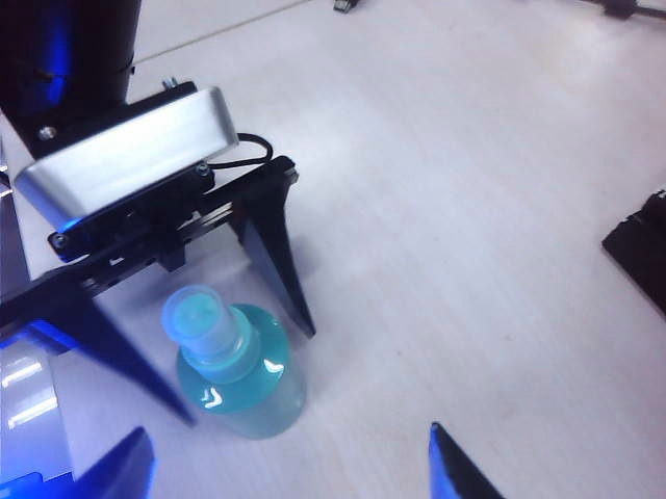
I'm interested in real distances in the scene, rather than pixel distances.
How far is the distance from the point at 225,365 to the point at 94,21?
12.8cm

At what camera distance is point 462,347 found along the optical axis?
10.61 inches

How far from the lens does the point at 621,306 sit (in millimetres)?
277

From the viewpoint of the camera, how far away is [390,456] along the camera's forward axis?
0.243 meters

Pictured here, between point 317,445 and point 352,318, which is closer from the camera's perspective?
point 317,445

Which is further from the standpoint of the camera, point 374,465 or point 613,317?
point 613,317

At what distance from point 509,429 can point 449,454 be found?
0.595 ft

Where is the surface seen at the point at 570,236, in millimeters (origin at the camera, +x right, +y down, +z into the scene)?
(147, -7, 302)

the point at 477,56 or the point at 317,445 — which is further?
the point at 477,56

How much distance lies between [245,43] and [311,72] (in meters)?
0.071

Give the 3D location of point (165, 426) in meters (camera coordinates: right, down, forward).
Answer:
(-0.093, 0.096, 0.256)

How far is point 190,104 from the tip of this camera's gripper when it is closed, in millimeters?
102

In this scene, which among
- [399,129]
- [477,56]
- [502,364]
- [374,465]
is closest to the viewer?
[374,465]

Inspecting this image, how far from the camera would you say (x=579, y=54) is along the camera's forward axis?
0.383 m

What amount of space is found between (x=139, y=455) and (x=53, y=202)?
0.277ft

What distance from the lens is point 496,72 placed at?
1.240ft

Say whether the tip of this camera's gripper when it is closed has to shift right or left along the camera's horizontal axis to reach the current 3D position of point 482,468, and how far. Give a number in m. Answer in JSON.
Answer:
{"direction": "right", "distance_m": 0.081}

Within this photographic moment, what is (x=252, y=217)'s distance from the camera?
0.236 meters

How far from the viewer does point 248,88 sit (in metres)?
0.381

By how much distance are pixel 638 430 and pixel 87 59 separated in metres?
0.301

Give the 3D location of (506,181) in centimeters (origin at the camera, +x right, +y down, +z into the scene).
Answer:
(11.5, -4.6, 32.5)

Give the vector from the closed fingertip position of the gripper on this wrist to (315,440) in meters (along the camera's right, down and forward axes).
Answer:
(-0.003, 0.064, 0.153)

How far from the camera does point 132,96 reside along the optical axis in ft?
1.258

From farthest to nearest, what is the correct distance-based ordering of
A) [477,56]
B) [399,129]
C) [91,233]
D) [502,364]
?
1. [477,56]
2. [399,129]
3. [502,364]
4. [91,233]

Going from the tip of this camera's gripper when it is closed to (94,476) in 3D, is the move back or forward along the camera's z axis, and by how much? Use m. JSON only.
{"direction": "back", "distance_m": 0.018}

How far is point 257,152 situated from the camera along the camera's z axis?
1.144 ft
